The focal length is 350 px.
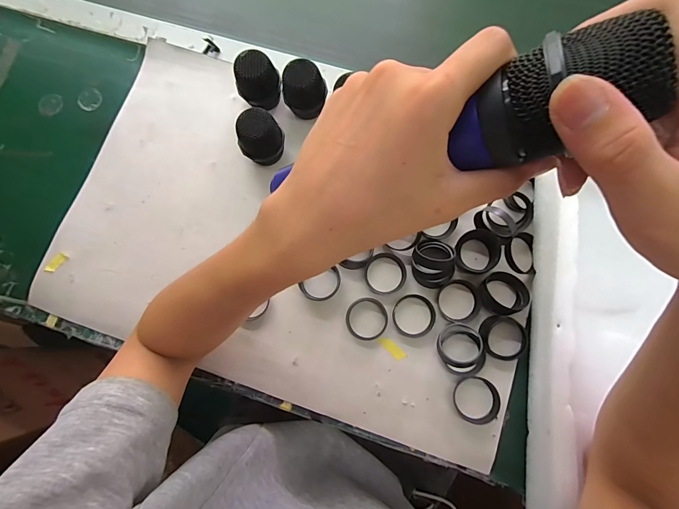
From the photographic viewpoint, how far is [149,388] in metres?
0.26

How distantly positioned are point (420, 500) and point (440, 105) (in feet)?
1.70

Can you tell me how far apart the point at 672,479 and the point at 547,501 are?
4.07 inches

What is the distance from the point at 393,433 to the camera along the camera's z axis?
345mm

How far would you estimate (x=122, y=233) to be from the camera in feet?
1.28

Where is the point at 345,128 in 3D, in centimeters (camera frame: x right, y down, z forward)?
(0.3, -5.7, 15.6)

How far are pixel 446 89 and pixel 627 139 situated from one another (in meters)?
0.06

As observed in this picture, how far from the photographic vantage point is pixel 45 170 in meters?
0.40

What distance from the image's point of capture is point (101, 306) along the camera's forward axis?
380mm

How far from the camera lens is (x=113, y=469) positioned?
0.22m

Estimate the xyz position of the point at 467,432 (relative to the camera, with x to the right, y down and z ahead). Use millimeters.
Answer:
(127, 176, 341)

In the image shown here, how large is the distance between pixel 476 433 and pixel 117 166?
19.27 inches

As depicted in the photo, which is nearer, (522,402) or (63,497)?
(63,497)

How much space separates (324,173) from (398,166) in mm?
34

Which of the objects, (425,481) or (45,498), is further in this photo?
(425,481)

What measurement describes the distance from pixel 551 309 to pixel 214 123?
0.41 meters

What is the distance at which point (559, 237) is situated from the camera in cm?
31.7

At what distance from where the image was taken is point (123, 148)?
40.8 cm

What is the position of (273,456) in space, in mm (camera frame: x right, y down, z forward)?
(-69, 209, 358)

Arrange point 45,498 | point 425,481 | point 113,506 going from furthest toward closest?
point 425,481
point 113,506
point 45,498

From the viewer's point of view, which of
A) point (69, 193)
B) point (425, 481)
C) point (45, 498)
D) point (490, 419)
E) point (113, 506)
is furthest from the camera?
point (425, 481)

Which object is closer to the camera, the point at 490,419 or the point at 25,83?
the point at 490,419

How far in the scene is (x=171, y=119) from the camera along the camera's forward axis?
0.41 metres
